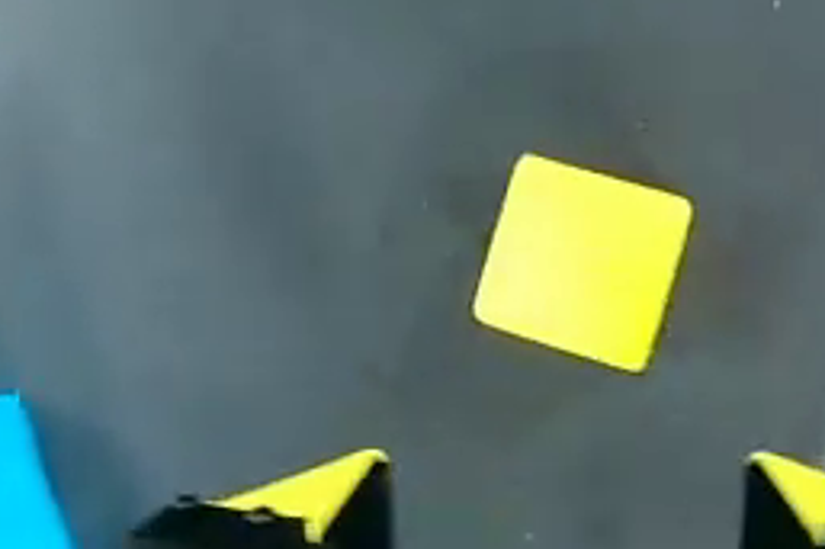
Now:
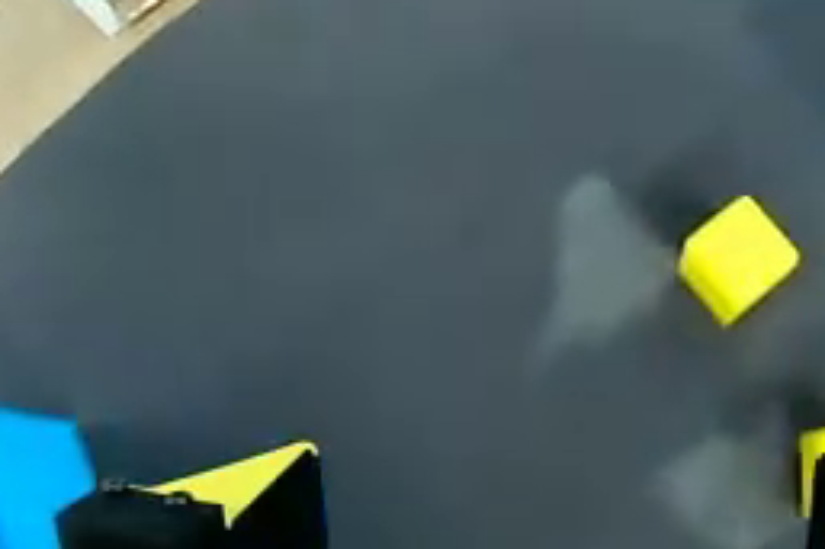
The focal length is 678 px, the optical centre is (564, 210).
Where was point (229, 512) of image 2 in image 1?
on the gripper
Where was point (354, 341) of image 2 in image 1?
[442, 431]
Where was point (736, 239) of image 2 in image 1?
out of view
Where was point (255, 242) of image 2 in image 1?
[293, 191]
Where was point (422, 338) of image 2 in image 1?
[564, 464]
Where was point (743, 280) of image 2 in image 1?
out of view
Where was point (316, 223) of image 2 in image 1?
[407, 187]
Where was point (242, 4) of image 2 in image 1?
out of view
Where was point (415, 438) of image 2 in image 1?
out of view
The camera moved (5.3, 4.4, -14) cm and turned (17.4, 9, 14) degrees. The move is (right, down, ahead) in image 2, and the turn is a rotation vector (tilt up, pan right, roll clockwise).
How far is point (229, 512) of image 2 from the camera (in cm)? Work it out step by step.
Same point in image 1: it moves with the camera, so can't triangulate
Estimated depth ~ 7.8 cm
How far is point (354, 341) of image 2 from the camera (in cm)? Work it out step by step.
Same point in image 1: (442, 431)
Lens distortion: too large to triangulate
Estimated depth ~ 25.7 cm
